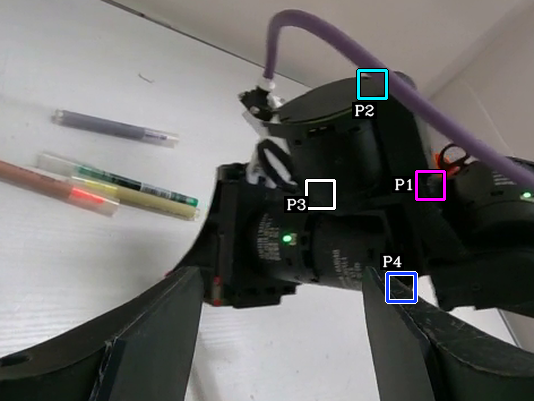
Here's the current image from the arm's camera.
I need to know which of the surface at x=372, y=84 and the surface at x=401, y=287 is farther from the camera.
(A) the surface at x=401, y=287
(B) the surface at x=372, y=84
B
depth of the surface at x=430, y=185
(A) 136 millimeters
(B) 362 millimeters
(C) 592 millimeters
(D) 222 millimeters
D
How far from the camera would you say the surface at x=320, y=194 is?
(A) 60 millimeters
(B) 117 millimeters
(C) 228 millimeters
C
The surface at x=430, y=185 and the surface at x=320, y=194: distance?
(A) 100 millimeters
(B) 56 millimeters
B
